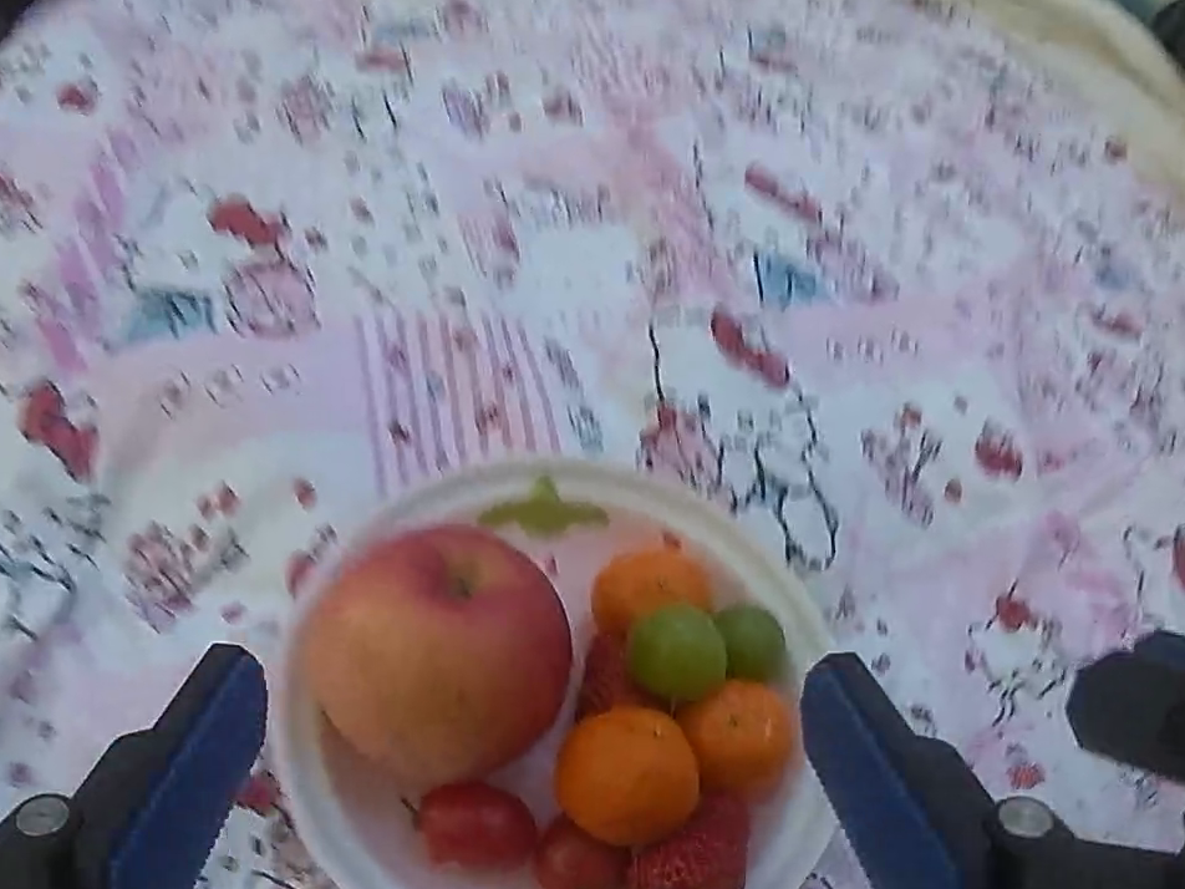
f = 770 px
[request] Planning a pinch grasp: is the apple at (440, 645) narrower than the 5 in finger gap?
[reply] yes
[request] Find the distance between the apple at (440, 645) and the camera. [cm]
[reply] 19.9 cm
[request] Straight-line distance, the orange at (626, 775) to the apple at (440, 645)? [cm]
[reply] 6.5 cm
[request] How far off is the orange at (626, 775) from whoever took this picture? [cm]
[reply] 20.2 cm
